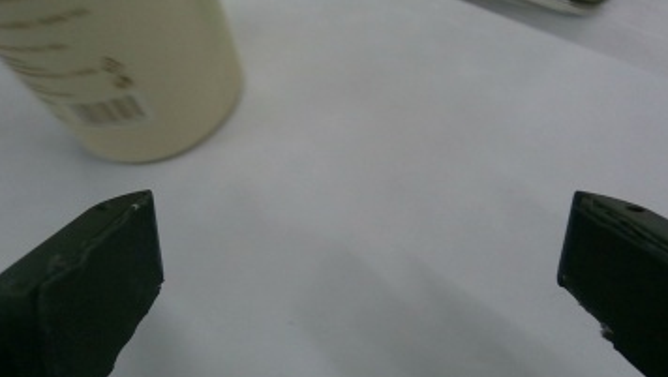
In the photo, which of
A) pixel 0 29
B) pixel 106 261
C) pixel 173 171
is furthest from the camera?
pixel 173 171

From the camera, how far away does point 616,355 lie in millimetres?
121

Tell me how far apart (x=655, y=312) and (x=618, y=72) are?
14.5 cm

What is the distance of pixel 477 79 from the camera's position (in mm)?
178

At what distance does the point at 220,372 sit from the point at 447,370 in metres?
0.068

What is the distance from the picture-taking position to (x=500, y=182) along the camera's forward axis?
152mm

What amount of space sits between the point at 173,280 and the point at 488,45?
16.7 centimetres

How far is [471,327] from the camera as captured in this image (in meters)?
0.127

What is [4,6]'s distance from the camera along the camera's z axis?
0.100 m

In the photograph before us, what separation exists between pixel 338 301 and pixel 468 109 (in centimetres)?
9.5

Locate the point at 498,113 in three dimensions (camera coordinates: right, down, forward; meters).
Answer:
(0.067, -0.031, 0.168)

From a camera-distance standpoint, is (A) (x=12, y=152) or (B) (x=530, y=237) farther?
(A) (x=12, y=152)

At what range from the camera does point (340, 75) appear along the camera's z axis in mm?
184

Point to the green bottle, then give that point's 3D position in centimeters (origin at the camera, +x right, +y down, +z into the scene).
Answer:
[104,47], at (-6.8, -4.1, 11.6)

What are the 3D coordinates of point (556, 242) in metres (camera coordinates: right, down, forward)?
(0.075, 0.018, 0.139)

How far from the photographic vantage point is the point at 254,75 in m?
0.187

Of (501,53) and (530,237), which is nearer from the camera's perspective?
(530,237)

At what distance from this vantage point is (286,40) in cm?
19.8
